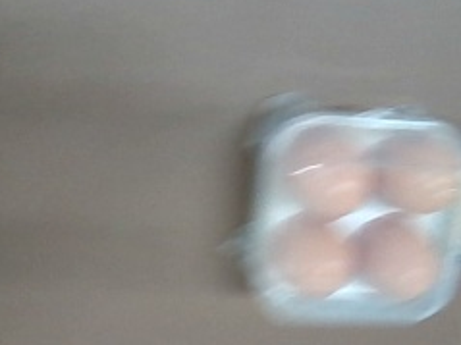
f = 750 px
**Question:** Give your best guess for how wide the orange-brown egg at pixel (x=402, y=265) is. In cm, please. No need to be exact.
**Answer:** 5

**Question:** How far does the orange-brown egg at pixel (x=402, y=265) lie from the point of view of this shot, in cm? No need to be exact.
**Answer:** 37

